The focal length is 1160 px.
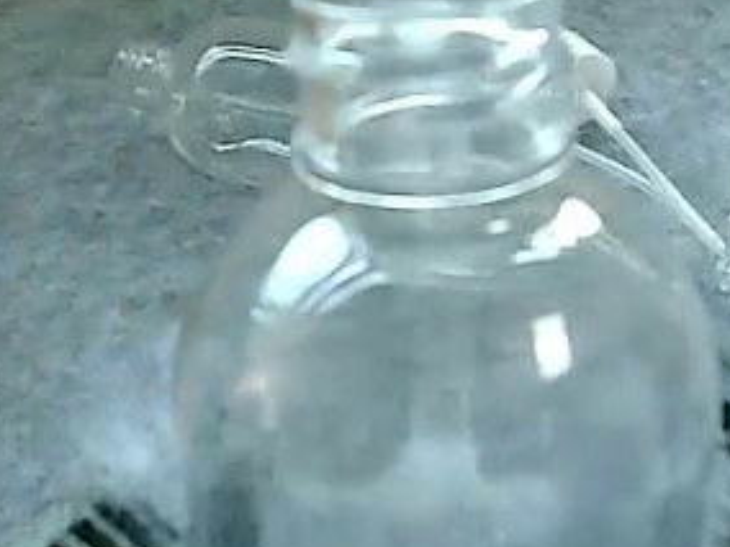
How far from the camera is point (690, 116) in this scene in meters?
0.314

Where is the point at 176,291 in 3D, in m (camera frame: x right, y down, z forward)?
(-0.045, 0.004, 0.273)

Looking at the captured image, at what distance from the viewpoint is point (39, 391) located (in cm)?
25.4

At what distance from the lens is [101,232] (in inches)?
11.28

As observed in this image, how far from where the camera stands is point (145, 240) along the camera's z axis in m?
0.285

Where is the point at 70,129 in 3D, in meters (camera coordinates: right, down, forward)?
(-0.080, -0.039, 0.312)

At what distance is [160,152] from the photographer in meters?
0.306

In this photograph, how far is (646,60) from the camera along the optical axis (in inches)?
13.05

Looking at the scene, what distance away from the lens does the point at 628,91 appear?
1.056ft

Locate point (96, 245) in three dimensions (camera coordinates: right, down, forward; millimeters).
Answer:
(-66, -7, 284)

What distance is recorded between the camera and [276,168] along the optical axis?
0.987 ft

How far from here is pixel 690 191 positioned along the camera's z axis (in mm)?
296
